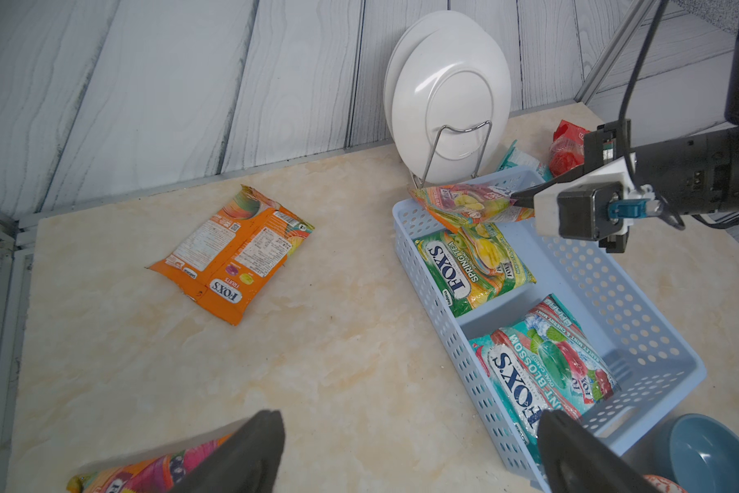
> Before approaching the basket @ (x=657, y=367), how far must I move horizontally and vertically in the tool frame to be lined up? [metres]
right: 0.327 m / down: 0.185 m
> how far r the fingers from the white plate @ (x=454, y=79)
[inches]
15.3 in
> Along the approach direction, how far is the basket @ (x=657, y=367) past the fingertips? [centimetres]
19.4 cm
